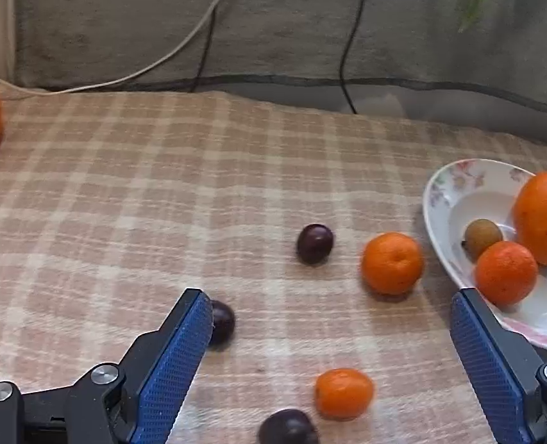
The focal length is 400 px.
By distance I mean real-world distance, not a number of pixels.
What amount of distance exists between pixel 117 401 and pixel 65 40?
0.373m

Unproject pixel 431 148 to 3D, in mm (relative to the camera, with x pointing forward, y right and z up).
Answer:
(350, 149, 70)

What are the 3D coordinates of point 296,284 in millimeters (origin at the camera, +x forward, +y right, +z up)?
(229, 13, -37)

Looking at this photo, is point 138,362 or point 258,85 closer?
point 138,362

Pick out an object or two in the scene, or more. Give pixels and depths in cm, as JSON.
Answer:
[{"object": "mandarin", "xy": [392, 263], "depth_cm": 21.2}, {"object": "small orange fruit", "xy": [344, 394], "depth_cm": 16.4}, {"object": "grey cloth-covered sill", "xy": [275, 21], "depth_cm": 32.6}]

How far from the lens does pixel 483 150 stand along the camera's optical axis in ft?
1.189

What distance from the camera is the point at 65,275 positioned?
0.674 feet

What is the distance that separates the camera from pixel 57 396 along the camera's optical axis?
0.076 meters

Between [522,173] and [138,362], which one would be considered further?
[522,173]

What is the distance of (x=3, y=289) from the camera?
19.0 cm

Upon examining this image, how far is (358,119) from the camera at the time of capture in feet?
1.203

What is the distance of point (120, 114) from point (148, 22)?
0.091 metres

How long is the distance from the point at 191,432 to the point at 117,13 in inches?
13.40

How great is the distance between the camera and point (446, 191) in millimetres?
263

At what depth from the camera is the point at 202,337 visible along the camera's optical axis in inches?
4.35

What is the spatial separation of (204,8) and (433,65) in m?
0.236

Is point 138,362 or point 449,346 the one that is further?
point 449,346

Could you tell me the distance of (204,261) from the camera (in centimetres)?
23.1
